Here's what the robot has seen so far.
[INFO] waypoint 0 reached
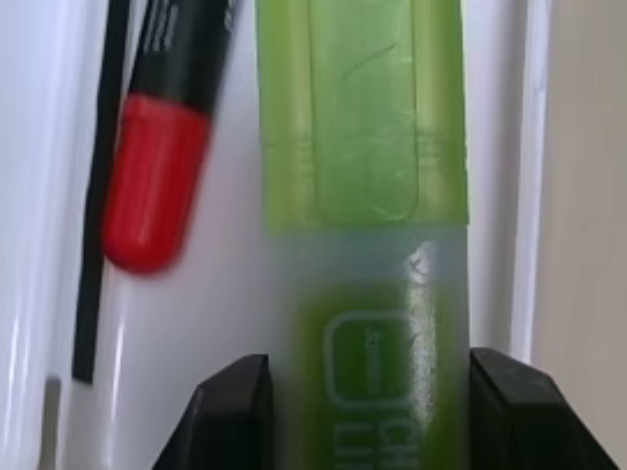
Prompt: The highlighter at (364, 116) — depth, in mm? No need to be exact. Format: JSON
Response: {"estimate_mm": 112}

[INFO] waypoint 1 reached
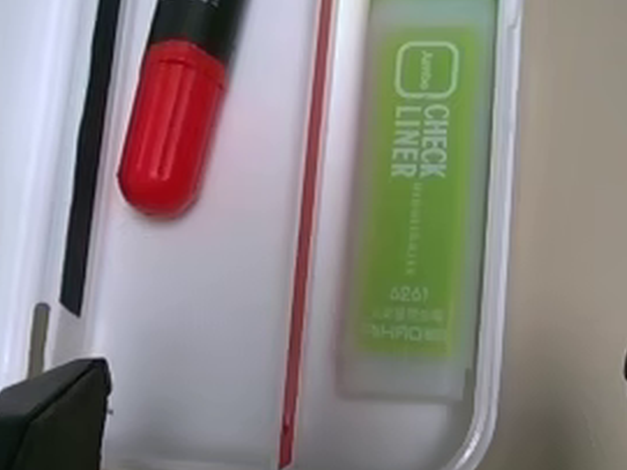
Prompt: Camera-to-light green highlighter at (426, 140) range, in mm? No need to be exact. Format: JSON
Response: {"estimate_mm": 173}

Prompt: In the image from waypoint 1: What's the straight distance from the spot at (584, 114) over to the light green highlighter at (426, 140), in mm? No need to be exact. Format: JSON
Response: {"estimate_mm": 36}

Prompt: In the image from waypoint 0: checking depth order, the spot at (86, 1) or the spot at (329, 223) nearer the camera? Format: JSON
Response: {"estimate": "spot at (329, 223)"}

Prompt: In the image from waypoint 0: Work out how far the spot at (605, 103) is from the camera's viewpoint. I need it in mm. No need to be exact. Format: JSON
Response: {"estimate_mm": 183}

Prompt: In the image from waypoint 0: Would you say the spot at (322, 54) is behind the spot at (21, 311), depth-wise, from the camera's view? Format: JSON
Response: {"estimate": false}

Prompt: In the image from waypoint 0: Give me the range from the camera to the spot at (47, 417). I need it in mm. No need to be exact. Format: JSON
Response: {"estimate_mm": 175}

